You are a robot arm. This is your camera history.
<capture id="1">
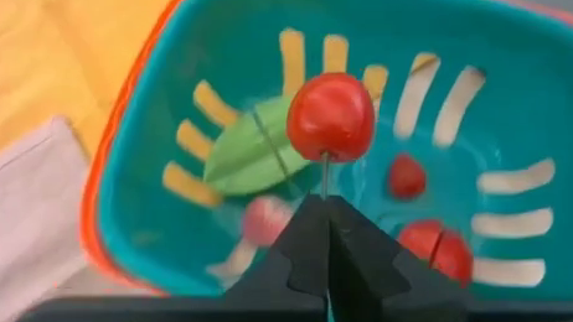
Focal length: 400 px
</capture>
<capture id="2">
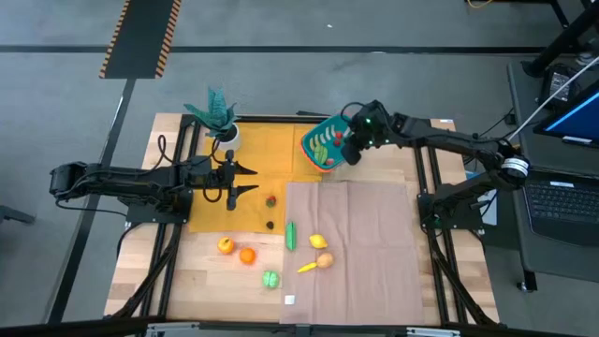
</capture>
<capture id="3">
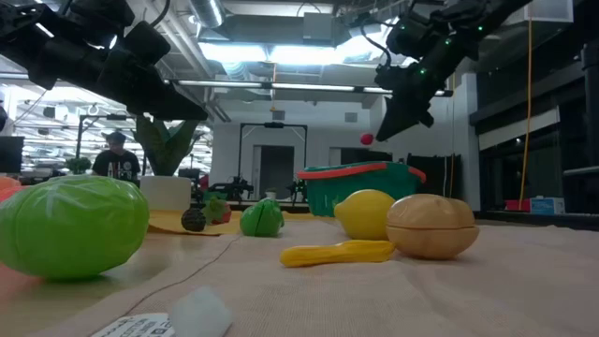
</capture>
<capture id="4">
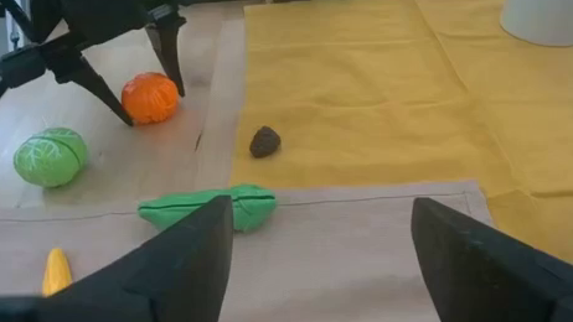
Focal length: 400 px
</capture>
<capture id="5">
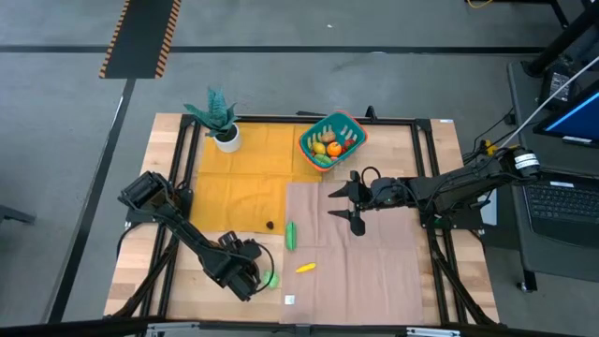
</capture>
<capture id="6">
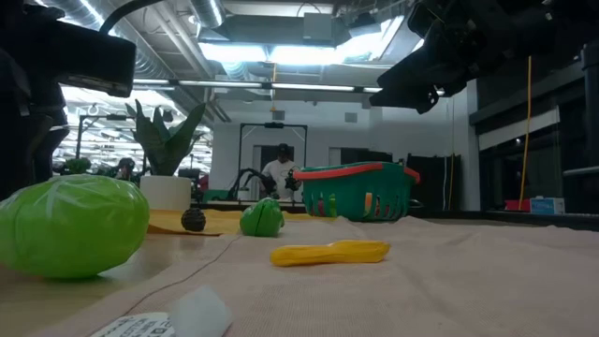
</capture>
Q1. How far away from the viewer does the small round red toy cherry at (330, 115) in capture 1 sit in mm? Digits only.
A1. 108

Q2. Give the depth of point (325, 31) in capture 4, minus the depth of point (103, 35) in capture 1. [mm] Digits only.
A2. 171

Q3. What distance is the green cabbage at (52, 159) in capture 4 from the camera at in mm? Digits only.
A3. 312

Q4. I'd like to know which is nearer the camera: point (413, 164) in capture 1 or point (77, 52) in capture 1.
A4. point (413, 164) in capture 1

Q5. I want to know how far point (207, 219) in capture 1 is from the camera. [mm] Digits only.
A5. 255

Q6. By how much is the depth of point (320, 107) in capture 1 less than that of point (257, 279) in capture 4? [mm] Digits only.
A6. 158

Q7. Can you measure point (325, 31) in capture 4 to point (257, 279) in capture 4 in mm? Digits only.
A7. 330

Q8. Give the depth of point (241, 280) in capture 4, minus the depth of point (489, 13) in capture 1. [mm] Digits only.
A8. 76

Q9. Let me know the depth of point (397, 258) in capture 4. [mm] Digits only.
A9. 271

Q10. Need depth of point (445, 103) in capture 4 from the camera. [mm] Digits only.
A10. 380

